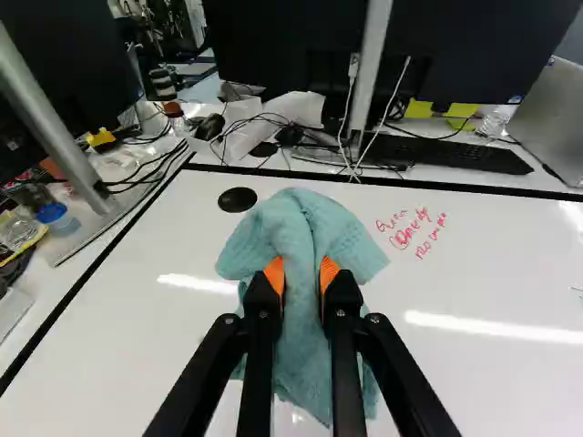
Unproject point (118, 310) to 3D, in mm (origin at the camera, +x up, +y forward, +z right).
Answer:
(-124, 316, -267)

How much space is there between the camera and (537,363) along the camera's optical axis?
0.924 feet

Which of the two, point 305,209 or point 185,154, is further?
point 185,154

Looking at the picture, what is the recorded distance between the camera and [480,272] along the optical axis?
0.376 m

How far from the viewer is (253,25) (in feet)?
1.537

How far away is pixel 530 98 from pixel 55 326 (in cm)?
119.3

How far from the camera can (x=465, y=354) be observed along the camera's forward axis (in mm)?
291

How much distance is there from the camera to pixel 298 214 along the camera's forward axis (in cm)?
16.3

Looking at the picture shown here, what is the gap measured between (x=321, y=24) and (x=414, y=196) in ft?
1.381

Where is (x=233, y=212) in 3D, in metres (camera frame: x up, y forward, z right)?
(0.031, 0.465, -0.141)

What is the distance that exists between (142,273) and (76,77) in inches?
16.81

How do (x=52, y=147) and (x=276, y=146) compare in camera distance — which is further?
(x=276, y=146)

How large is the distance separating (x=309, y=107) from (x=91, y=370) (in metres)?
0.711

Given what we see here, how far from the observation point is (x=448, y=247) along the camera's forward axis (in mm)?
413

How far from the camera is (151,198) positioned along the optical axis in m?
0.528

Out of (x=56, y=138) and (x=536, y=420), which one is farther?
(x=56, y=138)

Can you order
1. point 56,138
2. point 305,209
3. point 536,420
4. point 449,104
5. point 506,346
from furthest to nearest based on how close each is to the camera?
point 449,104 > point 56,138 > point 506,346 > point 536,420 > point 305,209

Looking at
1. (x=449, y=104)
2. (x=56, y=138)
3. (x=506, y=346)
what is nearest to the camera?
(x=506, y=346)

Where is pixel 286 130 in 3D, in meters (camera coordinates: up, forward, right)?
(0.286, 0.644, -0.039)

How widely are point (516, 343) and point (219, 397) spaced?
0.405 meters

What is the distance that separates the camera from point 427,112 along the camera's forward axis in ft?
1.948

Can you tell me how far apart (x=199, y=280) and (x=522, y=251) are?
592 millimetres

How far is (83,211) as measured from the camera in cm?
46.4
